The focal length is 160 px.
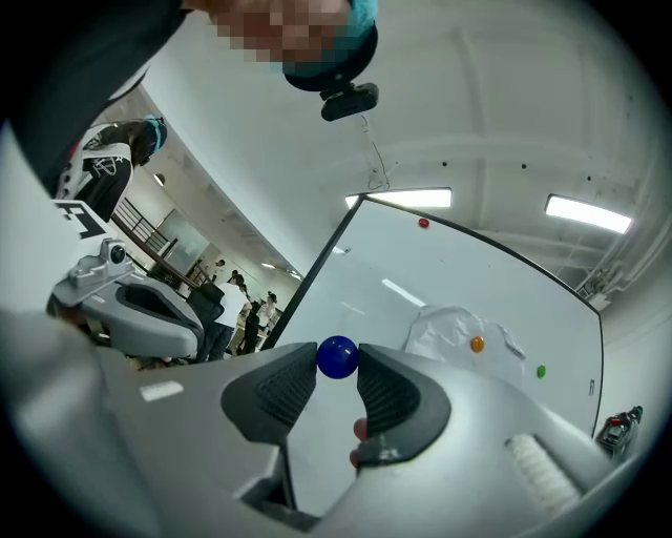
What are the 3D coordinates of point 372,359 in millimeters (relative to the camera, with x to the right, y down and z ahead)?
(22, 57, 89)

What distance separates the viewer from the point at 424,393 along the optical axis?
4.8 centimetres

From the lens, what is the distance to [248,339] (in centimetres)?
234.8

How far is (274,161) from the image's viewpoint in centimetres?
245.7

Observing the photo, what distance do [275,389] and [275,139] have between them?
326.4 centimetres

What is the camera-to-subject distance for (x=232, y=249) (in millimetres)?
4470

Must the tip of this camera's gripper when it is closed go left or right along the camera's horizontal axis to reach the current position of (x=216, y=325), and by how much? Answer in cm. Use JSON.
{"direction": "left", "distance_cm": 144.6}

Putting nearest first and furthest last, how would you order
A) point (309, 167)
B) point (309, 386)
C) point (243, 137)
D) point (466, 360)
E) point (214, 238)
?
point (309, 386), point (466, 360), point (243, 137), point (309, 167), point (214, 238)

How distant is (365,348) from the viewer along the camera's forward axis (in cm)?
9.9

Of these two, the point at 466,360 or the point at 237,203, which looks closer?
the point at 466,360

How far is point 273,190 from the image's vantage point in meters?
2.802

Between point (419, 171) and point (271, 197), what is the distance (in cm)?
266.1

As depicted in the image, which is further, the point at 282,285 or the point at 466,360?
the point at 282,285

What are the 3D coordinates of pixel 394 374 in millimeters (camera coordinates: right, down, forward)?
(29, 55, 69)

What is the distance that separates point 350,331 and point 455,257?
0.306 metres

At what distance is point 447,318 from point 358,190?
9.642 feet

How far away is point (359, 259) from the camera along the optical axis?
0.355 m

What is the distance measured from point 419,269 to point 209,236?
5.676 m

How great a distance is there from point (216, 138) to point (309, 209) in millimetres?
2297

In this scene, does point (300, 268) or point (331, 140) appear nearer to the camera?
point (331, 140)

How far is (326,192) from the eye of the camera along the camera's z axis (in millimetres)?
3140

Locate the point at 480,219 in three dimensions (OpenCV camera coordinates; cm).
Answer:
(231.2, -78.2, 198.9)

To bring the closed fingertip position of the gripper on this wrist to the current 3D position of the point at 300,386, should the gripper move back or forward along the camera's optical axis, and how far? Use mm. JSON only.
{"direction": "back", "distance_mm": 18}

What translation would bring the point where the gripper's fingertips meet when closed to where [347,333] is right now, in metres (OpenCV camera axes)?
(0.025, 0.068, 0.170)

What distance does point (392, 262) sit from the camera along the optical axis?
34.5cm

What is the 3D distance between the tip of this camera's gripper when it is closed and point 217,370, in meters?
0.071

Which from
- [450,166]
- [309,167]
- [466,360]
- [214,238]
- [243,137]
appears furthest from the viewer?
[214,238]
